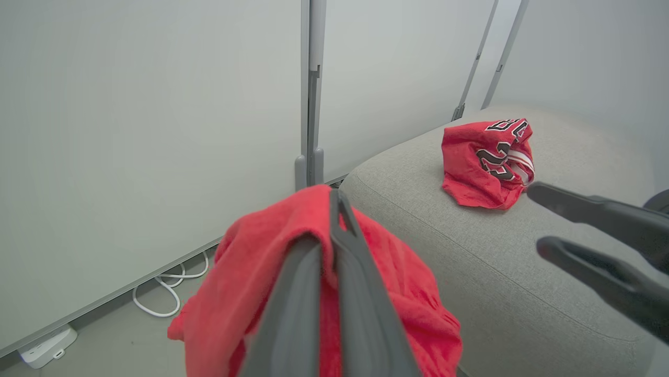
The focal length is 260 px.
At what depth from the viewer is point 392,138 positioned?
1.147m

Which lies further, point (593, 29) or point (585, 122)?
point (593, 29)

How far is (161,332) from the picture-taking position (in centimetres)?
57.3

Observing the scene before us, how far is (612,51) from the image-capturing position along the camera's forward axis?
910 mm

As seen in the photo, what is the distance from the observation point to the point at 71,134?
0.401m

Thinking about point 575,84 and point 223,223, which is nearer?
point 223,223

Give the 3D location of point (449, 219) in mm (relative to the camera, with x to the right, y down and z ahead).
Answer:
(197, 69, 443)

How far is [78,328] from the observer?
0.560 metres

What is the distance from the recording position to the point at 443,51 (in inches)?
42.55

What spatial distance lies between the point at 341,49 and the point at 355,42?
58 mm

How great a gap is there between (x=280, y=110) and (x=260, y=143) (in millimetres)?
101

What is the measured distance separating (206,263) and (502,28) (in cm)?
155.5

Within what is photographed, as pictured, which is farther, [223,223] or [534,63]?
[534,63]

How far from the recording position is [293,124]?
72.8 cm

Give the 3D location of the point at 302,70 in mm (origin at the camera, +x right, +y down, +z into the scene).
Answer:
(-86, -285, 668)

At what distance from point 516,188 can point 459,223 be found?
0.133 m

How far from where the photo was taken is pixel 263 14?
1.747 ft

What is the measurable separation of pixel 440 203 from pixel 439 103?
976 millimetres

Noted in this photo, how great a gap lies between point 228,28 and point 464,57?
3.780 feet

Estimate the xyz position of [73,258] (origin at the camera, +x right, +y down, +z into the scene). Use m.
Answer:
(-0.519, 0.155, 0.479)

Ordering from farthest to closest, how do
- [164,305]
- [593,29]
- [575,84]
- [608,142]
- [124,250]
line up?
[575,84] > [593,29] > [608,142] > [164,305] > [124,250]

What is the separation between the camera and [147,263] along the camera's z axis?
599mm

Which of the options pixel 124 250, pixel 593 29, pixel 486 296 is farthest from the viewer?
pixel 593 29
